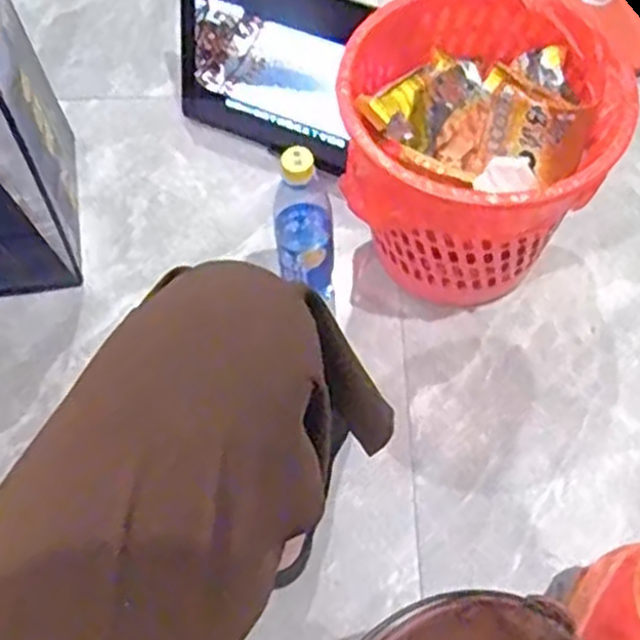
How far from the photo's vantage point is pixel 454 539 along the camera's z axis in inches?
30.85

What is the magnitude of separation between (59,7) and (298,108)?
19.73 inches

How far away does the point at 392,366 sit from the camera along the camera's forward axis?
876mm

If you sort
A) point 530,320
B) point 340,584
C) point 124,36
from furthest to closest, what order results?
point 124,36, point 530,320, point 340,584

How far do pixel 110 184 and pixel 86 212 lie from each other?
0.051 metres

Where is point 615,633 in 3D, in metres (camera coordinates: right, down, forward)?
(0.235, 0.248, 0.595)

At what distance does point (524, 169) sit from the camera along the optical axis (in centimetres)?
75.7

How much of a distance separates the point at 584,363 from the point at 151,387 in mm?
645

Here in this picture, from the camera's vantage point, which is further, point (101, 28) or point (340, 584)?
point (101, 28)

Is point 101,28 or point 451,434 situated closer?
point 451,434

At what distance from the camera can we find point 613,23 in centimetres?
109.7

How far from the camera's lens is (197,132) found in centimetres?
106.3

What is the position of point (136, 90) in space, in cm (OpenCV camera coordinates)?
(-26.2, -32.8, 110.5)

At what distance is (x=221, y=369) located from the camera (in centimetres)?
35.0

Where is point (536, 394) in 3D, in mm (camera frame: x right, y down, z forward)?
(244, 84, 854)

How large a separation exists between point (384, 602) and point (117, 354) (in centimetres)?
50.0

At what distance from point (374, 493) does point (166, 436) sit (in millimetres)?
500

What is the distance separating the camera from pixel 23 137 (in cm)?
74.1

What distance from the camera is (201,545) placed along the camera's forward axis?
0.337 meters

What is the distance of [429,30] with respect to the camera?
0.815m

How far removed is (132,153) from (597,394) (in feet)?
2.229

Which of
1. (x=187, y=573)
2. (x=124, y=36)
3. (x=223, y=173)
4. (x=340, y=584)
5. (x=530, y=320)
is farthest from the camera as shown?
(x=124, y=36)
